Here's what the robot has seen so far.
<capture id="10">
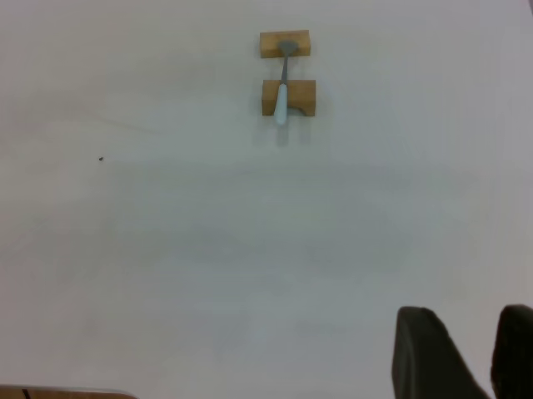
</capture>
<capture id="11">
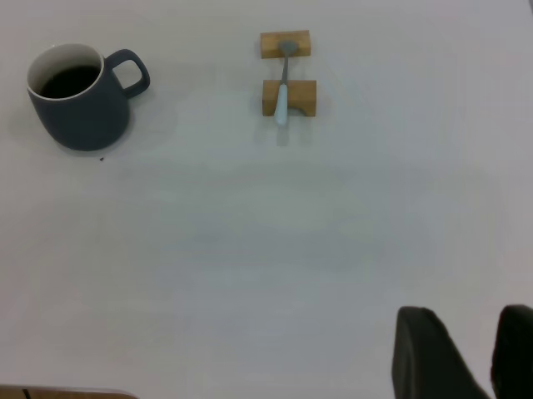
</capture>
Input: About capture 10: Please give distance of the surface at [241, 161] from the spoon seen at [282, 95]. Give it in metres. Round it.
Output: 0.09
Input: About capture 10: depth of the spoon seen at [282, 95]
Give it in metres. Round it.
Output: 0.56
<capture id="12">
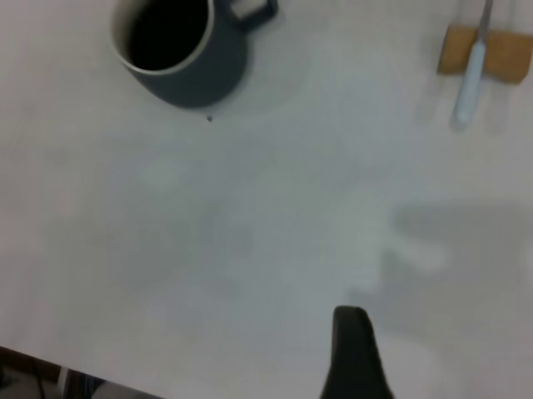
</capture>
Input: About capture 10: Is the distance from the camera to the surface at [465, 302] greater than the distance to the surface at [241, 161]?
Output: no
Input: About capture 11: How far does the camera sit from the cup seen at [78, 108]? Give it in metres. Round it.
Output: 0.51
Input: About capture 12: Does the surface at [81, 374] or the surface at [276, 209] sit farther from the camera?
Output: surface at [81, 374]
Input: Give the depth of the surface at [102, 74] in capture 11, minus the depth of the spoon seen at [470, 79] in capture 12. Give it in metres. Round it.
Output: 0.14
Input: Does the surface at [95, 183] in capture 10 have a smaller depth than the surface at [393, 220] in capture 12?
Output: no
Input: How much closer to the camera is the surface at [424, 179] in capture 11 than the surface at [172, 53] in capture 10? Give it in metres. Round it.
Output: 0.09
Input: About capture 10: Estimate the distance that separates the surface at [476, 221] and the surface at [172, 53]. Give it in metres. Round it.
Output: 0.40
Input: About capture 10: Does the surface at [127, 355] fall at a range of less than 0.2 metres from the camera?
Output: no
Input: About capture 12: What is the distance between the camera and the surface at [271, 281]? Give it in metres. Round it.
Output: 0.42
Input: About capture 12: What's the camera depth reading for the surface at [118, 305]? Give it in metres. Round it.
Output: 0.45
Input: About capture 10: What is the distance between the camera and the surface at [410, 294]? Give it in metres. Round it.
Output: 0.49
